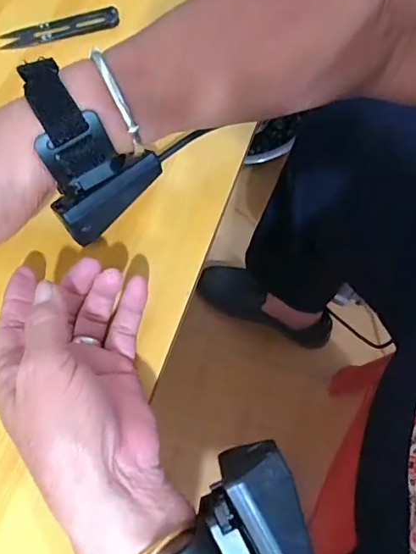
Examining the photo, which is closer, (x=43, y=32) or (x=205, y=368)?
(x=43, y=32)

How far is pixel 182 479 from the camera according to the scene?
71.3 cm

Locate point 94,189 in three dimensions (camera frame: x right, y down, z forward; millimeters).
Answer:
(-67, -51, 275)

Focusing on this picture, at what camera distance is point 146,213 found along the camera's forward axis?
0.312 metres

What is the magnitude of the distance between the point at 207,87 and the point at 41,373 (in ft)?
0.528

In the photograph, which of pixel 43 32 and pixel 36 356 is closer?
pixel 36 356

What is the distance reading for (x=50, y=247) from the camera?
297mm

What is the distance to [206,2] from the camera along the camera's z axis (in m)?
0.249

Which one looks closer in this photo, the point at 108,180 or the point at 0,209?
the point at 0,209

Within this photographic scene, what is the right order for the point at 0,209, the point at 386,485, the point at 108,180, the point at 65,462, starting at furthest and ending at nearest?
the point at 386,485 → the point at 108,180 → the point at 0,209 → the point at 65,462

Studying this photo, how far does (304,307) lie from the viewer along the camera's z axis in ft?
2.347

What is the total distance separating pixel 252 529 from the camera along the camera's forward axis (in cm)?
20.5

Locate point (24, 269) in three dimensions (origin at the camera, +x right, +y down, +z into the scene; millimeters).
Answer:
(-105, -4, 262)

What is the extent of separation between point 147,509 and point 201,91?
198 mm

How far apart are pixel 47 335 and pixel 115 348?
55 millimetres

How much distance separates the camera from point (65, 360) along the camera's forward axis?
198 millimetres

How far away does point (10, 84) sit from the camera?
36.9 centimetres

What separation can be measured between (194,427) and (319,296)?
268 millimetres

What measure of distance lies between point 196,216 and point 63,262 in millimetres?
93

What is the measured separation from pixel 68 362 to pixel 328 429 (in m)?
0.593

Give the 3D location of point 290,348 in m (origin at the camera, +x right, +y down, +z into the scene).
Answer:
(0.126, 0.113, 0.775)

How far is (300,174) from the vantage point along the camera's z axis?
462 mm

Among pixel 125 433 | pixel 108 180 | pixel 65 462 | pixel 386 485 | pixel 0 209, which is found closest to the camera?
pixel 65 462
